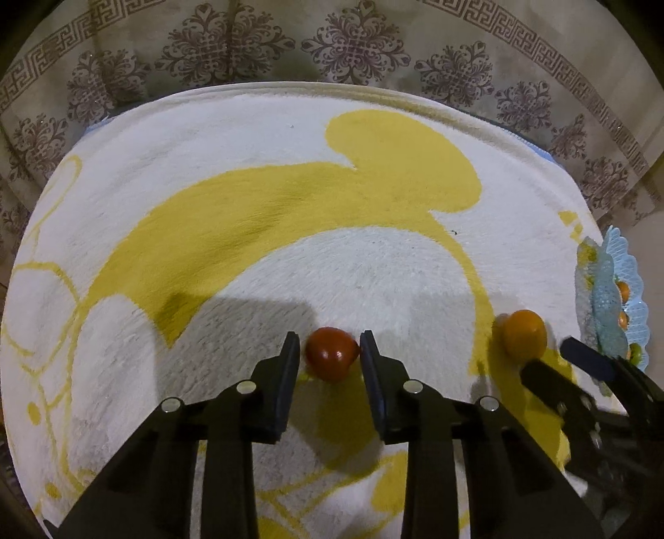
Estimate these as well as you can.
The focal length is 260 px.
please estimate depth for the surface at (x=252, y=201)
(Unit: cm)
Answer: 15.7 centimeters, roughly.
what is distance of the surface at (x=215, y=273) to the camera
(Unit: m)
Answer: It's about 0.137 meters away.
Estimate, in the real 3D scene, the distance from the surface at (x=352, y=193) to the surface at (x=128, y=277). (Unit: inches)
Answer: Roughly 6.3 inches.
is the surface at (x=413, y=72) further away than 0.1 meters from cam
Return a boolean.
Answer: true
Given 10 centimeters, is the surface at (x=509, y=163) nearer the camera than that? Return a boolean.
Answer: false
